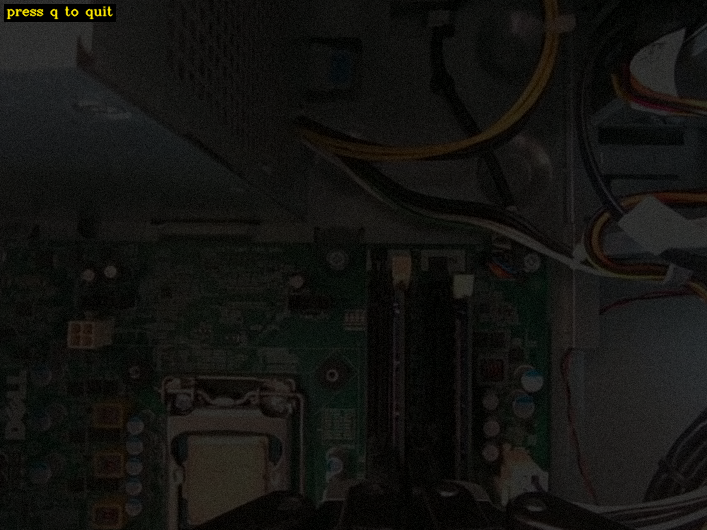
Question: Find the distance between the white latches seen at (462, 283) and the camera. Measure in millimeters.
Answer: 169 millimeters

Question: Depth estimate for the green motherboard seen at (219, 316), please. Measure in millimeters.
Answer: 191 millimeters

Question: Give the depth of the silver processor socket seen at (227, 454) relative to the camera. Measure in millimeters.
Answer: 184 millimeters

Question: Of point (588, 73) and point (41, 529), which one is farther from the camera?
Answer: Point (41, 529)

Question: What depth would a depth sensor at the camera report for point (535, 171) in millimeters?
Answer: 198 millimeters

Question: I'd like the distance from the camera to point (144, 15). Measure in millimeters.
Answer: 61 millimeters

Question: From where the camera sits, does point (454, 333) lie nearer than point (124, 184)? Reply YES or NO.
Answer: NO

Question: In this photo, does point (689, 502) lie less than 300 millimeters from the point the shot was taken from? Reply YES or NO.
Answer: YES

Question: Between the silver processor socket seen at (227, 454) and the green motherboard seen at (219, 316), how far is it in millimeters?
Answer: 50 millimeters

